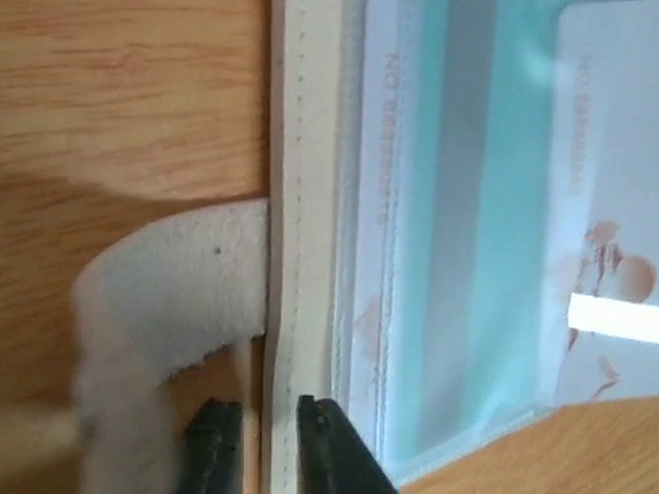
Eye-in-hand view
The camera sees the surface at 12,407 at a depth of 0.078 m.
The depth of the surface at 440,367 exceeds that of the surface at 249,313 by 0.026 m.
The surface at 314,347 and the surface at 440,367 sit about 0.031 m from each other.
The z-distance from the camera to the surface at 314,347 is 0.104 m.
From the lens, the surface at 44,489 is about 0.084 m away.
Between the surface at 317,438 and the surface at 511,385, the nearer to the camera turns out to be the surface at 317,438.
